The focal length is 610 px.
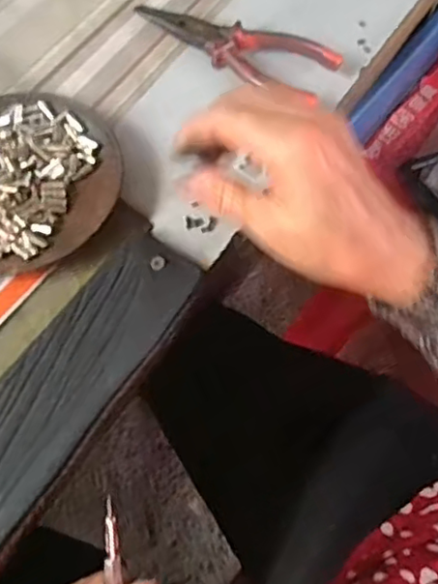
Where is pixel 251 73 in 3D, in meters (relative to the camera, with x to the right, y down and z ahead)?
(0.022, -0.147, 0.386)

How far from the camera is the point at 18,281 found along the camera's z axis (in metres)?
0.34

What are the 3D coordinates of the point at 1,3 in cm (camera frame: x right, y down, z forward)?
(-15.5, -20.8, 41.9)

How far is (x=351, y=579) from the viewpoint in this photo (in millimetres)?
377

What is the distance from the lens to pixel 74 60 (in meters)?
0.40

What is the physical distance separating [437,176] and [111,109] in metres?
0.33

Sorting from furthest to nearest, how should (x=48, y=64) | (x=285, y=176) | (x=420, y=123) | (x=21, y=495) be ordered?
(x=420, y=123), (x=48, y=64), (x=21, y=495), (x=285, y=176)

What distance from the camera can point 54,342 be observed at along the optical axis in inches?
12.56

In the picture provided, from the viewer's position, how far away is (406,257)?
27.7 centimetres

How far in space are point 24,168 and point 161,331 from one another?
12.0cm

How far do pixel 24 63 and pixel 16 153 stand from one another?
9.1 cm

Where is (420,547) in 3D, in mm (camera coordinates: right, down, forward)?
(121, 149, 379)

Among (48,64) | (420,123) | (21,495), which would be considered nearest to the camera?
(21,495)

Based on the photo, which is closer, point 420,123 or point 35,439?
point 35,439

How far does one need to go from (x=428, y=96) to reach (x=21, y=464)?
0.53 meters

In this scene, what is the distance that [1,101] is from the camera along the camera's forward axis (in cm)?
36.9

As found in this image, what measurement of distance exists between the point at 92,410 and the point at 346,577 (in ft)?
0.62

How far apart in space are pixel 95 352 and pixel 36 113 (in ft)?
0.50

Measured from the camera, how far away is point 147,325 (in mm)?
324

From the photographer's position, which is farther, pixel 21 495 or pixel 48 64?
pixel 48 64

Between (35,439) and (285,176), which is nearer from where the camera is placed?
(285,176)

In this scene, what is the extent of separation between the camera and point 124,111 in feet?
1.26

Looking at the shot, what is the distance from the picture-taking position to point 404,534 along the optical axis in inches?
15.34
